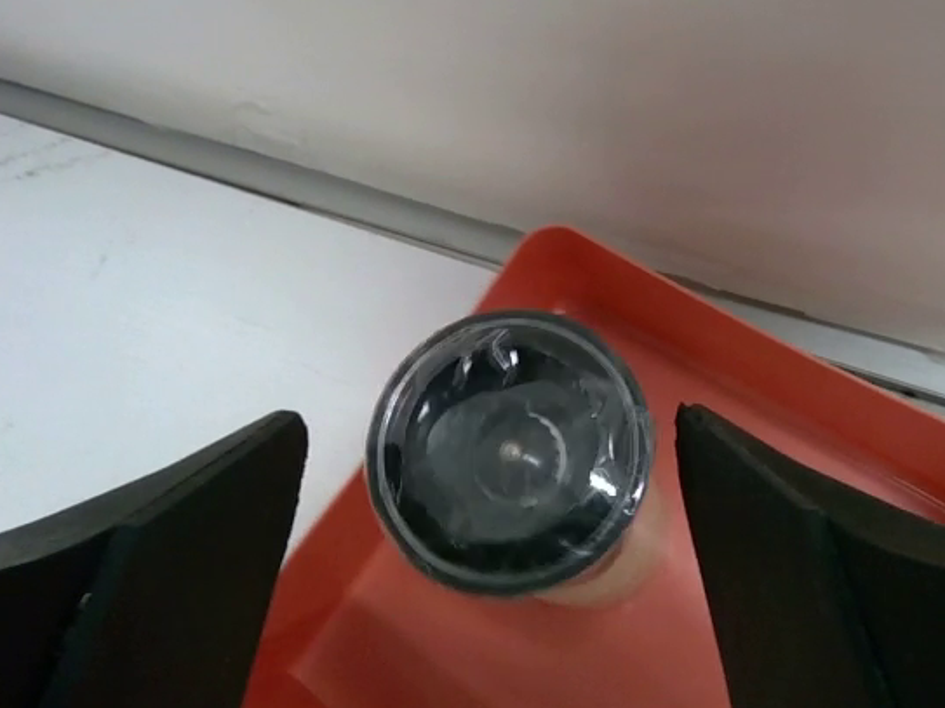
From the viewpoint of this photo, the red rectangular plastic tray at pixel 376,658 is twenty-six centimetres away.
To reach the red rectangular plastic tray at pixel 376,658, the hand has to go left.
